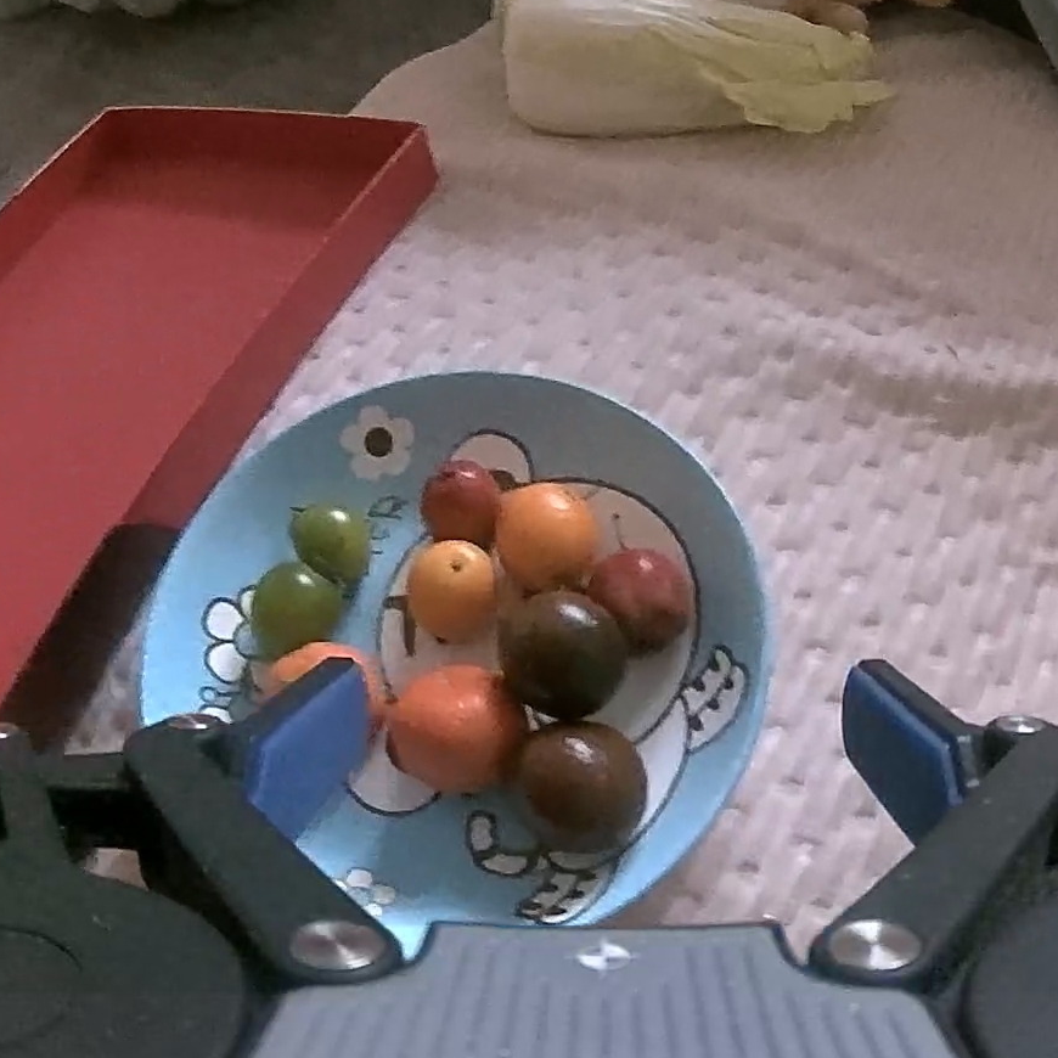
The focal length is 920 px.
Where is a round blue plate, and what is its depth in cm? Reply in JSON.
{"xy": [416, 855], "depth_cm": 24.7}
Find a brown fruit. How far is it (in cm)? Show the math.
Location: (579, 777)
Opposite edges: (517, 786), (646, 786)
Span in pixels = 646 − 517 = 129 px
Real span ≈ 3.5 cm
Depth = focal length × real span ÷ span in pixels = 920 × 3.5 ÷ 129 = 25.0 cm
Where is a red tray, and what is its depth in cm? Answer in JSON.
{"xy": [72, 388], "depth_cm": 36.8}
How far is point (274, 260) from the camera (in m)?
0.398
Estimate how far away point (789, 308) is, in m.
0.359
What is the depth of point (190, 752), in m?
0.084
